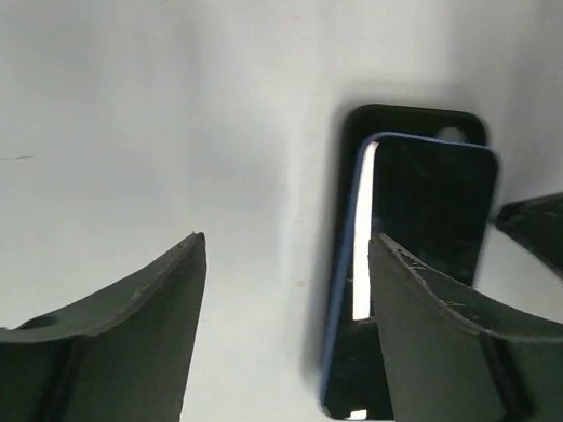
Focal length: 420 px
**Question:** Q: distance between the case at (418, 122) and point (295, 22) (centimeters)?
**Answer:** It comes to 7.7 cm.

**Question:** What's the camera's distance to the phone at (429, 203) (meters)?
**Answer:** Close to 0.206 m.

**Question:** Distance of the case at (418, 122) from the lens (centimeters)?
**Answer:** The camera is 20.4 cm from the case at (418, 122).

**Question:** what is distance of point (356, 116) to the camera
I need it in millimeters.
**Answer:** The depth is 200 mm.

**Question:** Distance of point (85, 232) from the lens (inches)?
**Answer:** Close to 7.9 in.

